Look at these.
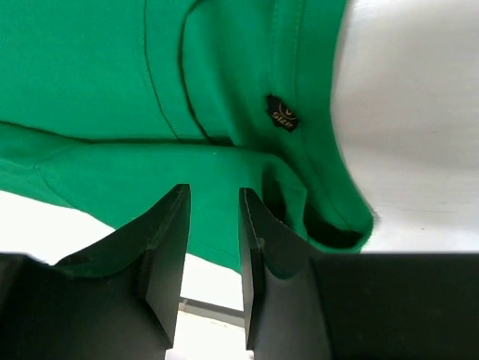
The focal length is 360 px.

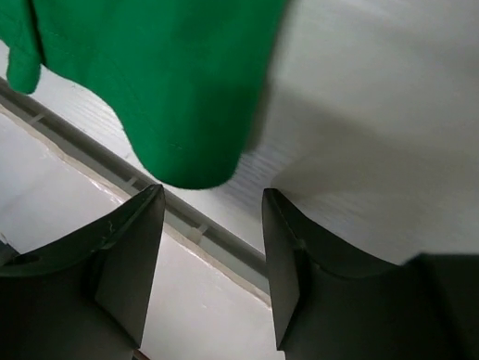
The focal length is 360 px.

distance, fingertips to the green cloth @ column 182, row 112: 3.9 centimetres
